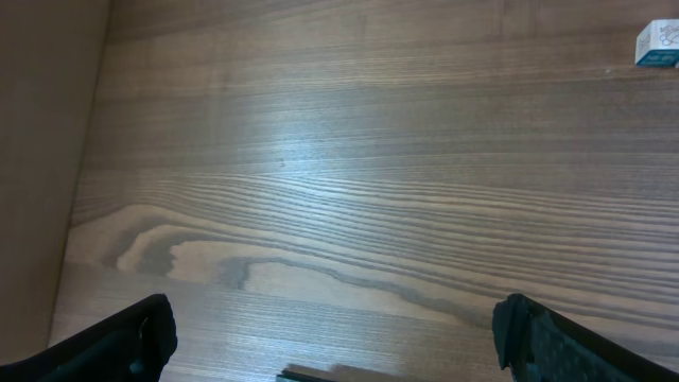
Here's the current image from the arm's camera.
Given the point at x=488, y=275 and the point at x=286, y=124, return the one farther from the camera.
Given the point at x=488, y=275 and the point at x=286, y=124, the farther one from the lens is the point at x=286, y=124.

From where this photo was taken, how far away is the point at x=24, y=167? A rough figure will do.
Judging by eye, the point at x=24, y=167 is 0.49 metres from the camera.

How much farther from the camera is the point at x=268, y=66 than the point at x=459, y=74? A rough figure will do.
The difference in camera distance, the point at x=268, y=66 minus the point at x=459, y=74, is 0.08 metres.

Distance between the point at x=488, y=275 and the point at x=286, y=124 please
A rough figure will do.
From the point at x=488, y=275 to the point at x=286, y=124 it is 0.31 metres.

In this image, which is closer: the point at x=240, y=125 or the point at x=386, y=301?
The nearer to the camera, of the point at x=240, y=125 and the point at x=386, y=301, is the point at x=386, y=301.

